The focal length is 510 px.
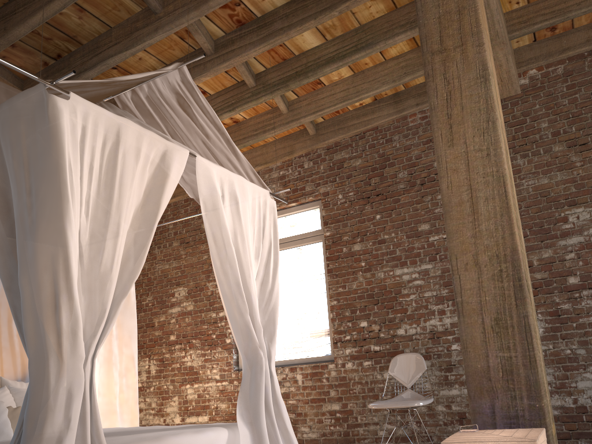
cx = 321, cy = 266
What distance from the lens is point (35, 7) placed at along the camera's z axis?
11.1 ft

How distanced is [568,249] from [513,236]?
2.67m

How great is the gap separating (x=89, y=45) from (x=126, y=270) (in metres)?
2.51

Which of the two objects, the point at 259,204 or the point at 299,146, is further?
the point at 299,146

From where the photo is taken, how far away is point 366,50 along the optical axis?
420 cm

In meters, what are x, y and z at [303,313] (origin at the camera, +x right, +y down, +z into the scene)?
(-0.19, 0.52, 5.62)

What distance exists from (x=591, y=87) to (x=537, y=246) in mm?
1478

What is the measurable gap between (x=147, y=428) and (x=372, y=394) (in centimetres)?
227

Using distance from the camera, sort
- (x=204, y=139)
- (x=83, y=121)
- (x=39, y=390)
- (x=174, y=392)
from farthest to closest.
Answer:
(x=174, y=392) → (x=204, y=139) → (x=83, y=121) → (x=39, y=390)

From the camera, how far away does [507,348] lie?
203cm

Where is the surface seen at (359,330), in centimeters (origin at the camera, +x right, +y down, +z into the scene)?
(39, 66, 518)

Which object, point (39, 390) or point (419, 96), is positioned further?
point (419, 96)

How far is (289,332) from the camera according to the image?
567 centimetres

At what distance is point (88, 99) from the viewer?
120 inches

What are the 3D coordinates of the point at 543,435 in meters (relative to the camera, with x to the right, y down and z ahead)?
(0.78, 0.59, 1.80)

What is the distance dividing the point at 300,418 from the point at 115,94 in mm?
3563

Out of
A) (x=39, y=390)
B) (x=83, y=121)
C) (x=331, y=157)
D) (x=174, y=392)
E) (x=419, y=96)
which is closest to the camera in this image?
(x=39, y=390)

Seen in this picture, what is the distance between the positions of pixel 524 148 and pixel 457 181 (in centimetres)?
285

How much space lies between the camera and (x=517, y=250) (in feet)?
6.81

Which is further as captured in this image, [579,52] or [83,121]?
[579,52]

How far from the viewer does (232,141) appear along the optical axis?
3.48 metres

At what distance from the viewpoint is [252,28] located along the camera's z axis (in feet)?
13.2

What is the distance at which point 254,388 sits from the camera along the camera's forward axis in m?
3.26
